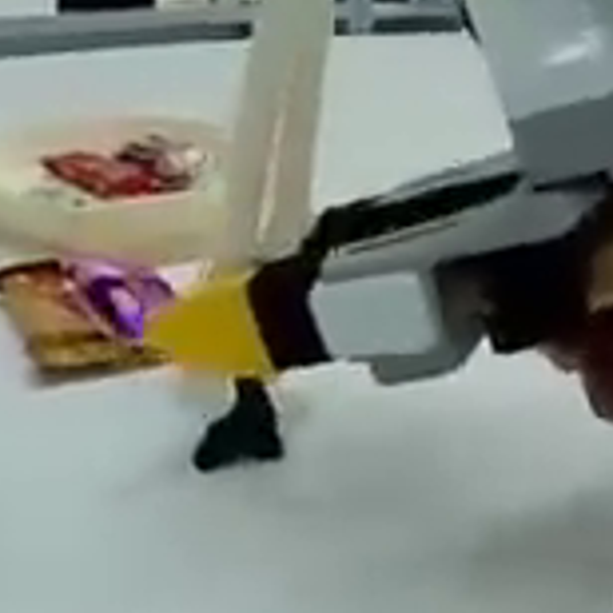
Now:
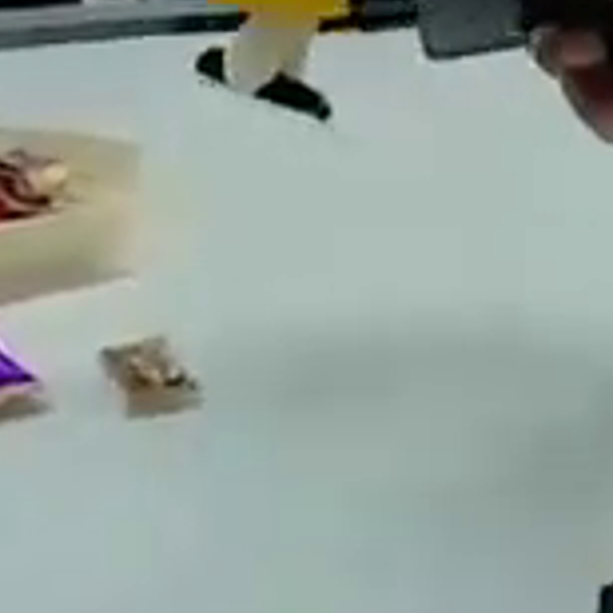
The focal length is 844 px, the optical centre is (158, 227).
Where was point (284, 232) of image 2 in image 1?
hidden
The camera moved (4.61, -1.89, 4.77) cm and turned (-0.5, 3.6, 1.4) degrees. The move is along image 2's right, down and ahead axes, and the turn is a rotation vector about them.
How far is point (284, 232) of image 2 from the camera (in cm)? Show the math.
Match in image 1: hidden, so can't triangulate
Depth by eye ≈ 45.3 cm
